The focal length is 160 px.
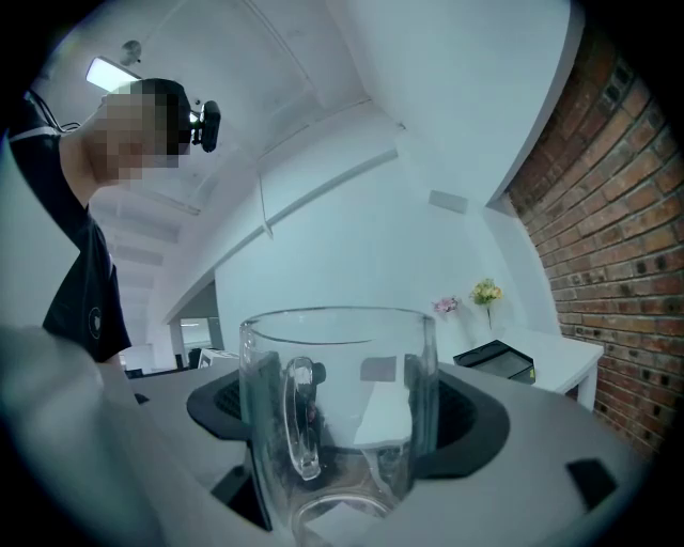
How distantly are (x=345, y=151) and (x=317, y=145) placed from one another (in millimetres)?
345

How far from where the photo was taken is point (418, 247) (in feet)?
2.96

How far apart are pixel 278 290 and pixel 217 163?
1827 millimetres

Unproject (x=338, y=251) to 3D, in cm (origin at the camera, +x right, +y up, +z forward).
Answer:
(-2.3, 16.9, 109.6)

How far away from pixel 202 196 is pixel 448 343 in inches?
136.90

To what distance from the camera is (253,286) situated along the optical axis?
4.493ft

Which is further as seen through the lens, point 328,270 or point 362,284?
point 328,270

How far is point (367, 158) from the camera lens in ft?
3.46

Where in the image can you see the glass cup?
[337,353]

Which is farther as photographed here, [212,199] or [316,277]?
[212,199]

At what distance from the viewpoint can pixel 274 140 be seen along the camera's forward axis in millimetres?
1484

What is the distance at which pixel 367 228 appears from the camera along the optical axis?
104.1 centimetres

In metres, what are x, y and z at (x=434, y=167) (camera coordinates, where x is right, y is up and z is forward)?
(0.553, 0.652, 0.777)

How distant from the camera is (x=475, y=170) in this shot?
1.914 feet

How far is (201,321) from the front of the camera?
382.9 centimetres

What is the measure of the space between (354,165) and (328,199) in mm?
332

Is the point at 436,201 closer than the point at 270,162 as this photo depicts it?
Yes

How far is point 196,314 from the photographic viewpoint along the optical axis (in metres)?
3.30
